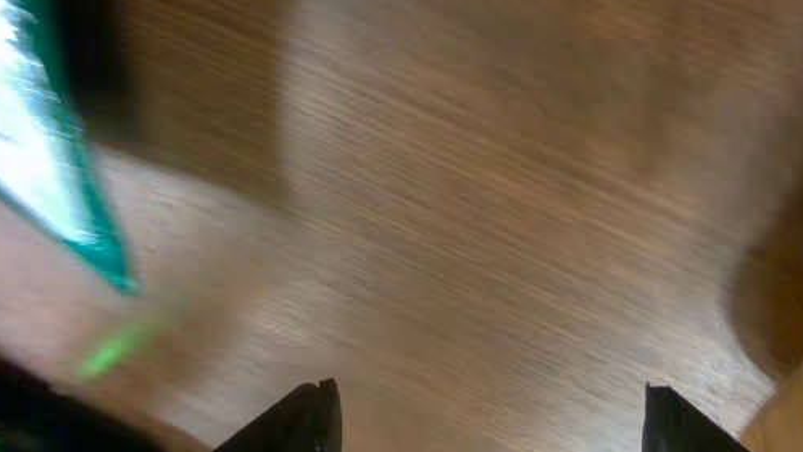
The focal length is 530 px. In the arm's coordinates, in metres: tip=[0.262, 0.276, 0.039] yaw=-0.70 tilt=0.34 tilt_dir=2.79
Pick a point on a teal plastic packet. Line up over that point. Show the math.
Teal plastic packet: at (28, 162)
Going straight down, the gripper lands at: (537, 268)
Error right in the image ≈ -0.120 m
Error up in the image ≈ 0.027 m
Image right, in the arm's axes = (cos(yaw), sin(yaw)) = (cos(-0.70), sin(-0.70)) = (0.765, -0.644)
Image up, in the arm's axes = (-sin(yaw), cos(yaw)) = (0.644, 0.765)
Move = error right × image right + error up × image up = -0.120 × (0.765, -0.644) + 0.027 × (0.644, 0.765) = (-0.074, 0.098) m
New position = tip + move = (0.262, 0.276) + (-0.074, 0.098) = (0.188, 0.374) m
Length of the move = √((-0.074)² + 0.098²) = 0.123 m
Already lined up (within 0.02 m)? 0.123 ≥ 0.02, so no
